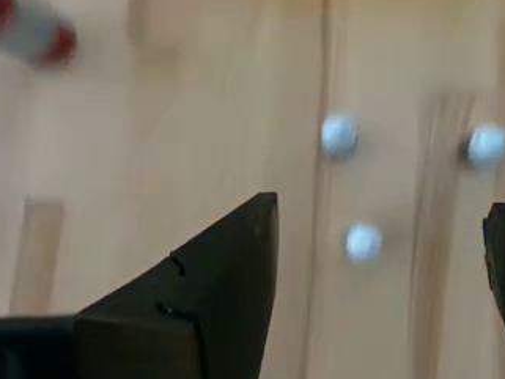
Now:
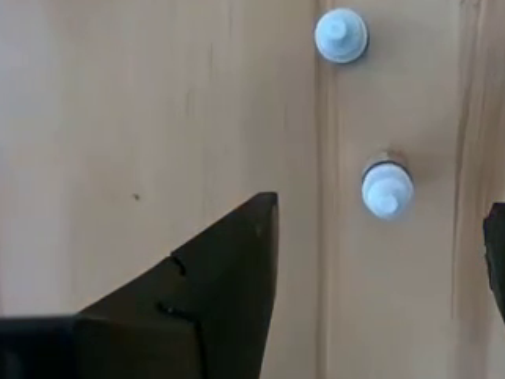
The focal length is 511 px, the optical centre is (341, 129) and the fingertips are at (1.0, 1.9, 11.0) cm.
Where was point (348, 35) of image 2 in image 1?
[345, 135]
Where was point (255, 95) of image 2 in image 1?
[272, 177]
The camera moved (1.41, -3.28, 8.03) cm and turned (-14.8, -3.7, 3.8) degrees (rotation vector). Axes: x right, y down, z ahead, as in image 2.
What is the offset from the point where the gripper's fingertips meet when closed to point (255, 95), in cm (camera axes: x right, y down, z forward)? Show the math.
In image 1: (272, 177)
Lens distortion: small
Without the rotation = (272, 177) rotated by (14.8, 3.7, -3.8) degrees = (304, 48)
Shift in x = 304 - 255 = 49 px
Pixels from centre = 304 - 341 = -37 px
Depth = (focal length * move right - pixels from centre * move ahead) / shift = (511 * 1.41 - (-37) * 8.03) / 49 = (720.51 - (-297.11)) / 49 = 1017.62 / 49 = 20.8 cm
Right of the camera = (x - centre x) * depth / focal length = (255 - 341) * 20.8 / 511 = -3.5 cm
Down from the camera = (y - centre y) * depth / focal length = (95 - 129) * 20.8 / 511 = -1.4 cm
Offset = (right, down, depth) - fingertips = (-3.5, -1.4, 20.8) - (1.0, 1.9, 11.0) = (-4.5, -3.3, 9.8) cm
Between the fingers? no
